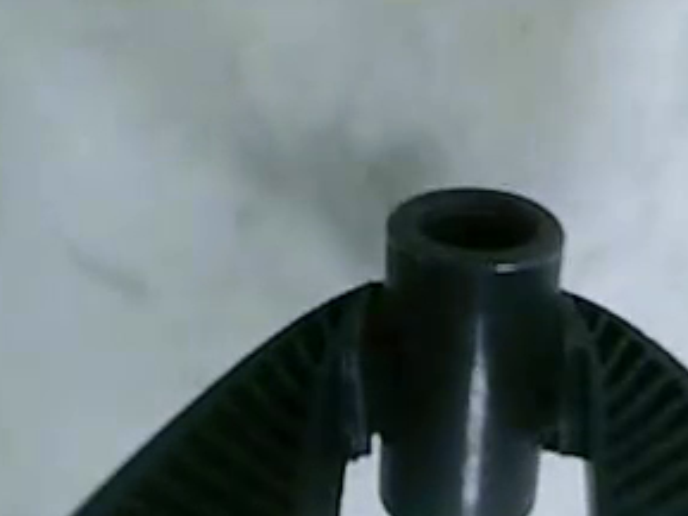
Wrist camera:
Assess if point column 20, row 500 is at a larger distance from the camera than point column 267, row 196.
Yes.
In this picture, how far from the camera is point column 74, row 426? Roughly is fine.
16 cm.
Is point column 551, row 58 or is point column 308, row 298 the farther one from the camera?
Point column 308, row 298.
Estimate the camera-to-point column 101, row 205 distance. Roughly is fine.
15 cm.
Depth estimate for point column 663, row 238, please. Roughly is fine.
13 cm.
